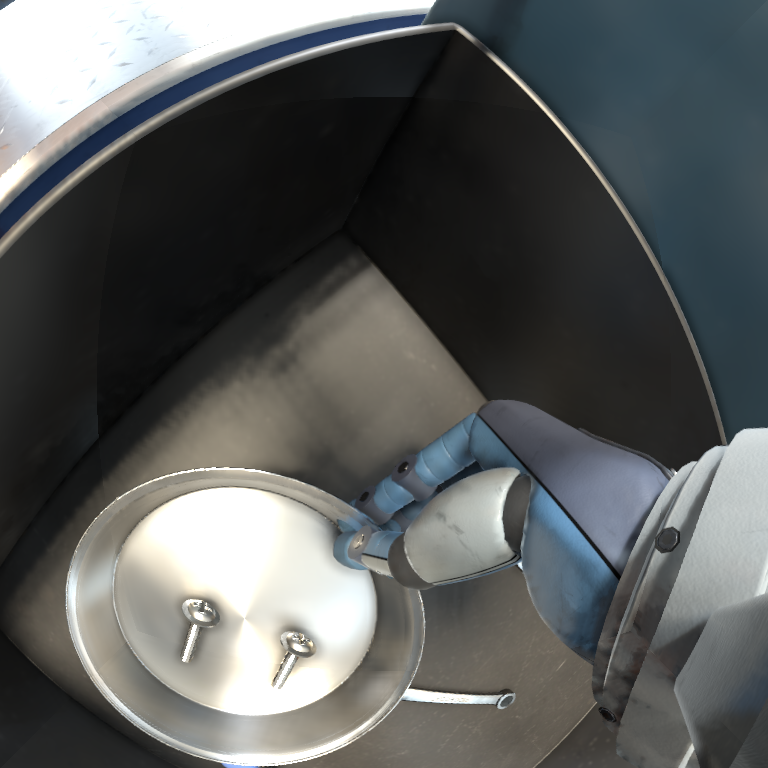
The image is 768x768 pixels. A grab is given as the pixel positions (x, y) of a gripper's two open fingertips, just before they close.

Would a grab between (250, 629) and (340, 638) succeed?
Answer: Yes

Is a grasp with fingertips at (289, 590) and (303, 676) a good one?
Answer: No

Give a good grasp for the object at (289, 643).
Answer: [[230, 638], [358, 628]]

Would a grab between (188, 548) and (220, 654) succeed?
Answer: No

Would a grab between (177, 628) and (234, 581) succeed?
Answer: No

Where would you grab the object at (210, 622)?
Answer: [[198, 630], [212, 578]]

